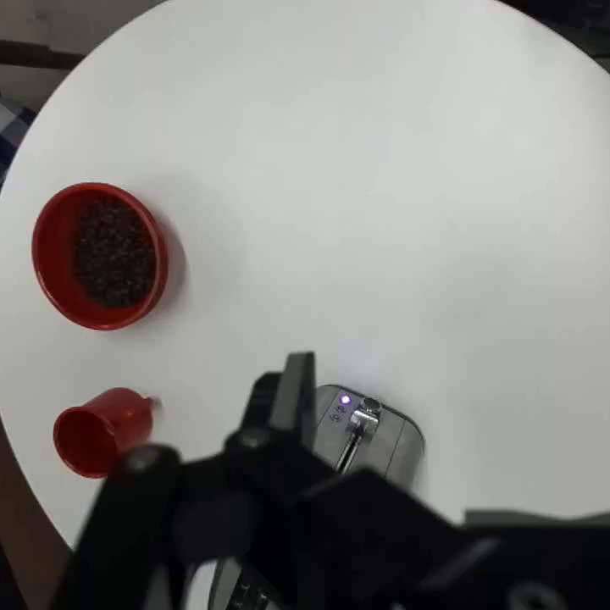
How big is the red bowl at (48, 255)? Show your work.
Real span ≈ 16.8 cm
Edge pixels: (100, 183), (100, 329)
Span in pixels = 329 − 183 = 146 px
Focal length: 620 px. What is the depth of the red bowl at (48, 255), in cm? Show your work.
Depth = focal length × real span ÷ span in pixels = 620 × 16.8 ÷ 146 = 71.3 cm
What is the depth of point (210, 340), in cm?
76.1
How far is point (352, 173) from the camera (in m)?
0.664
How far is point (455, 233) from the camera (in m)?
0.651
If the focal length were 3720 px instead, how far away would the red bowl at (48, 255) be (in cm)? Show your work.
Depth = focal length × real span ÷ span in pixels = 3720 × 16.8 ÷ 146 = 428.1 cm
